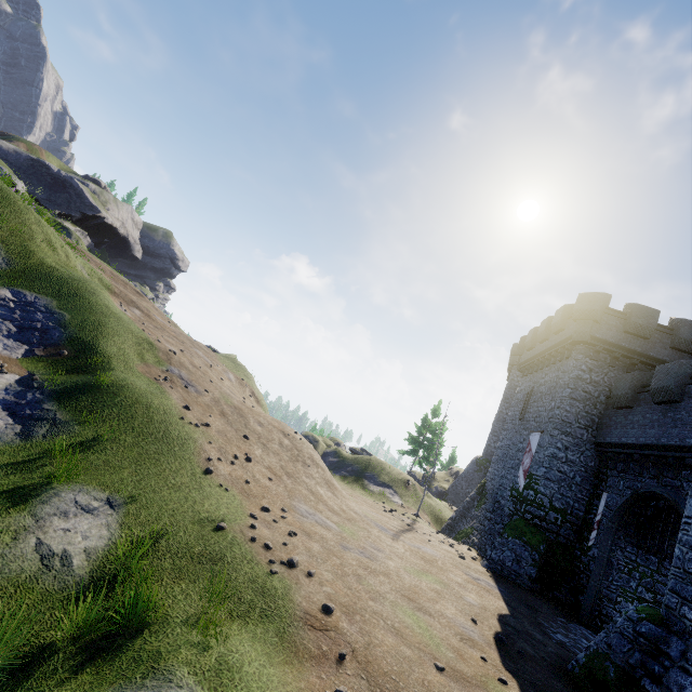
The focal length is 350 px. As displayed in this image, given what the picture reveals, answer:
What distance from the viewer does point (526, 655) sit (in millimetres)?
9820

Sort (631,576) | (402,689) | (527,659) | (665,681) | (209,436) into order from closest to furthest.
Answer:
1. (402,689)
2. (665,681)
3. (527,659)
4. (209,436)
5. (631,576)

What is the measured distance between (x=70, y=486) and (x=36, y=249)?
59.3 ft

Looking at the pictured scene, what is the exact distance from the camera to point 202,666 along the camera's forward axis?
17.9 ft

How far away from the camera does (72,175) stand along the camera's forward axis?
58094 mm

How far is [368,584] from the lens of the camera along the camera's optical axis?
9922mm

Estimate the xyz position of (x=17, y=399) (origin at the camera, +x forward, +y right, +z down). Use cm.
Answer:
(1074, -1019, 166)

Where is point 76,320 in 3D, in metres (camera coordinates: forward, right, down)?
(16.22, -12.65, -1.19)

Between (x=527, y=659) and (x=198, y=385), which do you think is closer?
(x=527, y=659)

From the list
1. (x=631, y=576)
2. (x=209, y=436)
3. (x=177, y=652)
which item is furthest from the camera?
(x=631, y=576)

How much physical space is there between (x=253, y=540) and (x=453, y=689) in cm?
557

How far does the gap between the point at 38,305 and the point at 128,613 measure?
15.7 m

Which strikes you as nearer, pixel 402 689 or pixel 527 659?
pixel 402 689

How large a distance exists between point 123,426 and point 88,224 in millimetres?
61962

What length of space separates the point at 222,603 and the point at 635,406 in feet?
66.8

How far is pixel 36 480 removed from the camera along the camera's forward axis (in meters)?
8.29

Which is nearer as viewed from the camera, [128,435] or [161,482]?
[161,482]

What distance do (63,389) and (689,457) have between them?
23.3 meters

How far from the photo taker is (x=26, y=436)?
376 inches

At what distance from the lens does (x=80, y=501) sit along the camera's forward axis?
327 inches

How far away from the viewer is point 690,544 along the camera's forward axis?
946 cm

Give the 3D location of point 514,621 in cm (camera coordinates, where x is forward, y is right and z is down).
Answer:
(1212, 589, 964)

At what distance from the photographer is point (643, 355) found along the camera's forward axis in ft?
66.5
